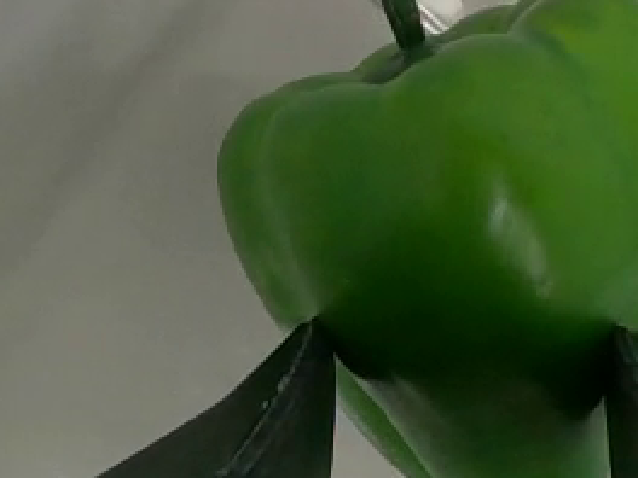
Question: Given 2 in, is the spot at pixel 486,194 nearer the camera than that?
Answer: no

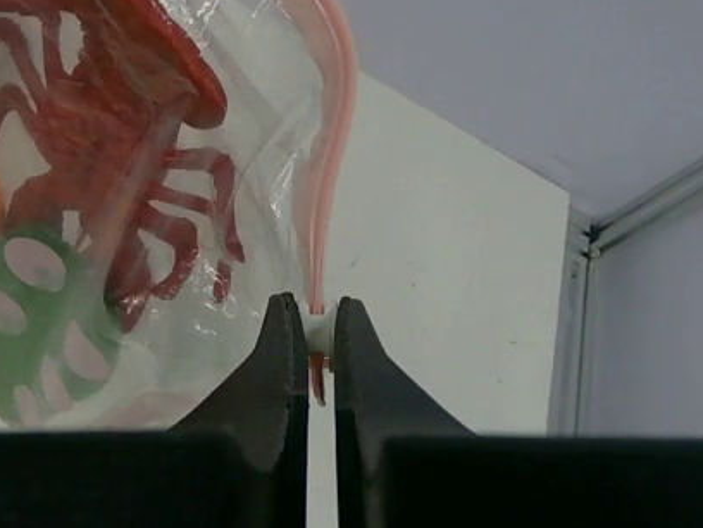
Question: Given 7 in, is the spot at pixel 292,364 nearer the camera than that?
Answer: yes

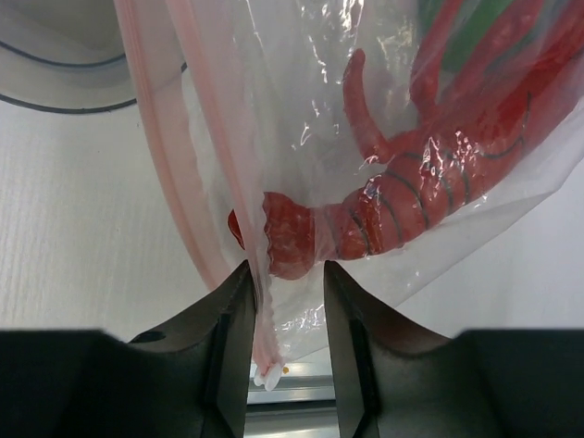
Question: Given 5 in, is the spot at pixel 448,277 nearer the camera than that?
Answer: no

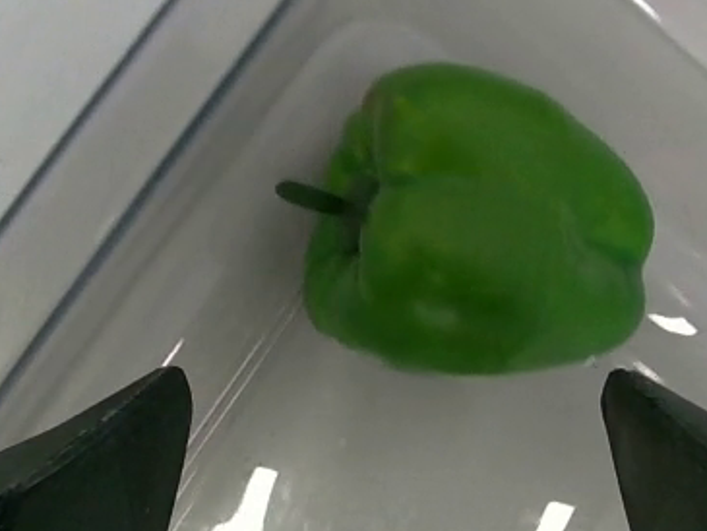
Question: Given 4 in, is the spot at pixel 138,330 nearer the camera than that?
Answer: no

